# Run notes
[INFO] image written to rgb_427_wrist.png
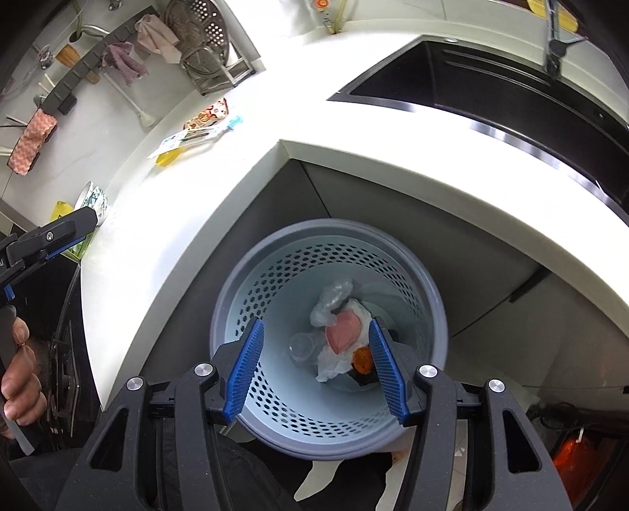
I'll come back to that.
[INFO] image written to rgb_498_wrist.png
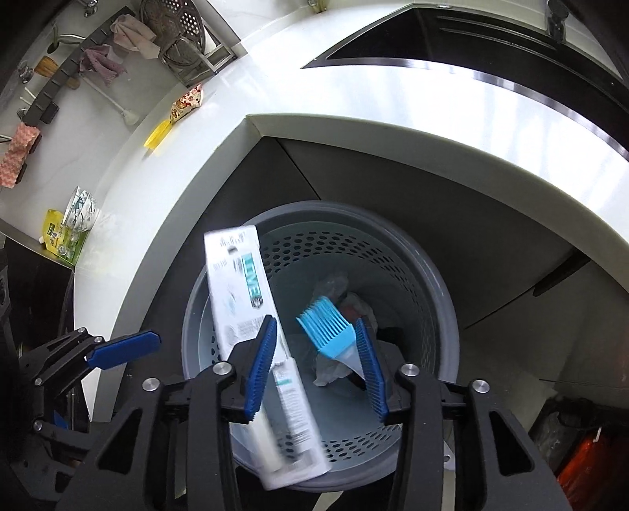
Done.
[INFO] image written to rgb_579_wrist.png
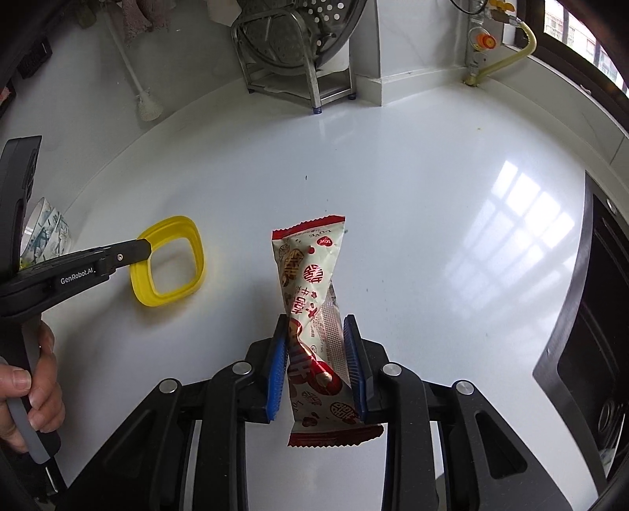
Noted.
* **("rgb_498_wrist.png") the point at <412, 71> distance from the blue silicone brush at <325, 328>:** 9.2 inches
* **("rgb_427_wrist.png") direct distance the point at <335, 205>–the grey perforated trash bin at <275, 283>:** 6.7 inches
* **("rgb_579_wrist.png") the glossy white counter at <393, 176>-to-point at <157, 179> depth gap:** 2.7 inches
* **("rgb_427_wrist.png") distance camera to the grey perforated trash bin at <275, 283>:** 13.7 inches
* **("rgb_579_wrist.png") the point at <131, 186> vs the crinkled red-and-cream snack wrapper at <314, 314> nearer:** the crinkled red-and-cream snack wrapper at <314, 314>
